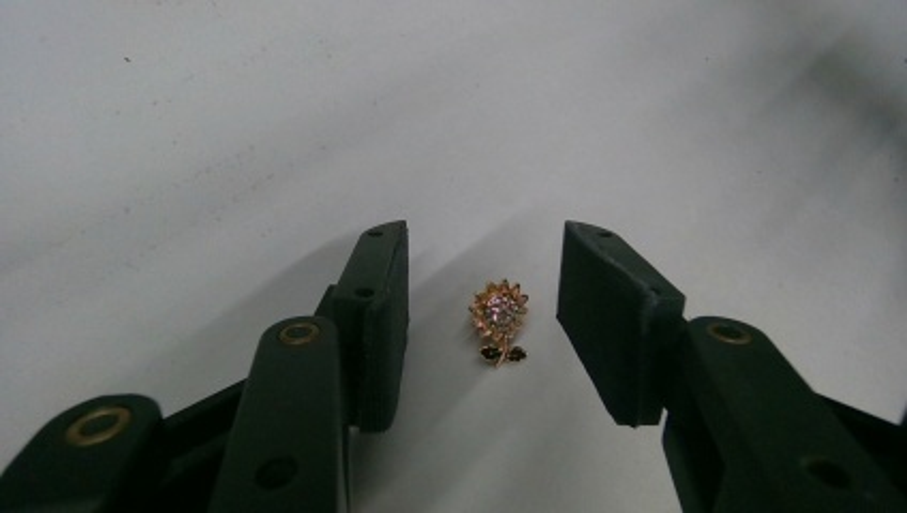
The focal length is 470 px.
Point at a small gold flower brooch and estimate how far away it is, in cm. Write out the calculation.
Pixel: (497, 319)
Endpoints: (498, 283), (498, 364)
Apparent span = 364 - 283 = 81 px
Actual span ≈ 2.0 cm
Distance from the camera = focal length * actual span / apparent span = 470 * 2.0 / 81 = 11.6 cm
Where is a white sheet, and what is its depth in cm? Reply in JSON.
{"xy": [321, 118], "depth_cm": 12.1}
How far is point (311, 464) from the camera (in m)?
0.047
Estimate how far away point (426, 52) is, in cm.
14.0
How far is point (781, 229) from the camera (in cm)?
16.8
